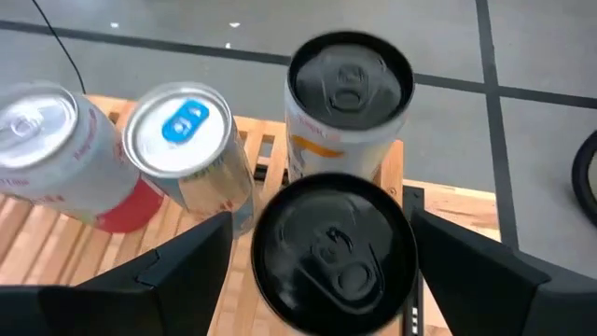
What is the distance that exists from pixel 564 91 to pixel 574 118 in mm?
178

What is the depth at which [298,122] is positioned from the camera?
0.132 meters

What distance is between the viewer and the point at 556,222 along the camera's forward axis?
1.268 metres

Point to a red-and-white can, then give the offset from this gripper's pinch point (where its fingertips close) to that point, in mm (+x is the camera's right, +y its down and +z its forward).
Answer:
(47, 154), offset (-139, -26, 44)

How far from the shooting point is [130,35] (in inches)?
68.69

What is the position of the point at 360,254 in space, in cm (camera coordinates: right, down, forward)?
(2.2, 2.9, 10.3)

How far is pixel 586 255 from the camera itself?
1207 millimetres

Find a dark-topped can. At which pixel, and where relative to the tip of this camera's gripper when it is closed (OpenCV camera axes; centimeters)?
[333,252], offset (0.2, 1.0, -0.6)

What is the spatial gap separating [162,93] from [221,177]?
0.052m

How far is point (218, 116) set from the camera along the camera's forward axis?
0.486ft

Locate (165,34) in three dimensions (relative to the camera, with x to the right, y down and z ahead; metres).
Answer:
(-0.763, -0.795, 1.753)

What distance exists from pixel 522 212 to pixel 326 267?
1.538m

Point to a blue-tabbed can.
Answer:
(191, 144)

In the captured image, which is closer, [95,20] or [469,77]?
[469,77]

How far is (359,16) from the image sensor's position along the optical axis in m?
1.836

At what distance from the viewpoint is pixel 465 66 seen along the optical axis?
65.64 inches

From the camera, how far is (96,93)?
1564mm

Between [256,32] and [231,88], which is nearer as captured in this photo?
[231,88]

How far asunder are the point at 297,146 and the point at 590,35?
2523 millimetres
